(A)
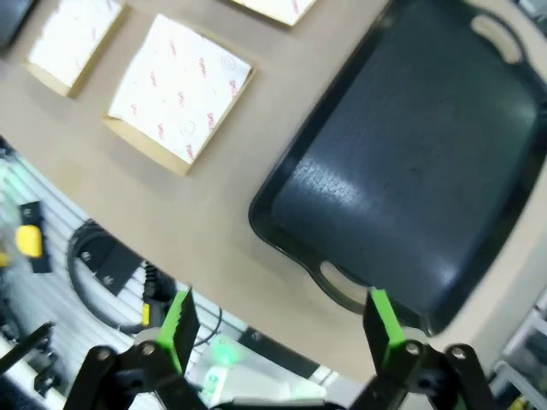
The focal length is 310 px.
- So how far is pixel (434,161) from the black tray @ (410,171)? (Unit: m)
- roughly 0.034 meters
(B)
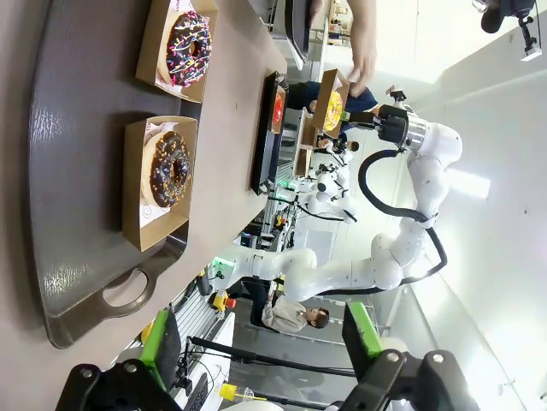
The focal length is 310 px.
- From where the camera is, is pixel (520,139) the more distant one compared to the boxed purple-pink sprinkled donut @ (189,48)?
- yes
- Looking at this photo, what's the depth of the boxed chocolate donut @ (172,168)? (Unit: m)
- It's about 0.365 meters away.
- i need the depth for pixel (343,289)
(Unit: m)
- That's 1.036 meters.
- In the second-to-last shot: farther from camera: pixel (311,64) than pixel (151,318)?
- no
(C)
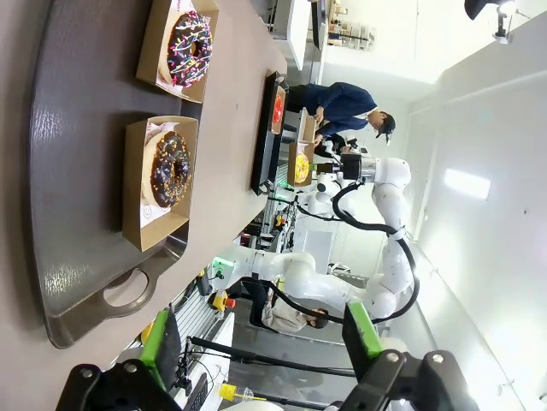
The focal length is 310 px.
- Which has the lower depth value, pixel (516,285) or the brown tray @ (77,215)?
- The brown tray @ (77,215) is the nearer one.
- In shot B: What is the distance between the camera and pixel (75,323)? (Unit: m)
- Its depth is about 0.253 meters.
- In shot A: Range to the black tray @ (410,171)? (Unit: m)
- It's roughly 0.324 meters from the lens.
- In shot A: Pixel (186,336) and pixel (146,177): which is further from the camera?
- That would be pixel (146,177).
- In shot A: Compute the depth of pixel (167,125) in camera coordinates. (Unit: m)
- Estimated at 0.327 meters.
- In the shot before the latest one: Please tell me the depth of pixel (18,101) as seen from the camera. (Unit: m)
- The camera is 0.160 meters from pixel (18,101).
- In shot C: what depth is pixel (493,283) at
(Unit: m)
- It's 2.153 meters away.
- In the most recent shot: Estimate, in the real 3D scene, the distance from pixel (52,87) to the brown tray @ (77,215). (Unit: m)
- It comes to 0.123 meters.
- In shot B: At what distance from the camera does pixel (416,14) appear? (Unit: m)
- Somewhere near 3.461 meters.
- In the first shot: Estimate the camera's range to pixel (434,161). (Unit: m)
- About 0.322 meters from the camera.
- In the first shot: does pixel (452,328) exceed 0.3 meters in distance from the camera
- yes
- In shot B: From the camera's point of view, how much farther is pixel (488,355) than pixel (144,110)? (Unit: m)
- Roughly 1.587 meters.
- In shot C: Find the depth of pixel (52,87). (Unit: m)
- The camera is 0.190 meters from pixel (52,87).
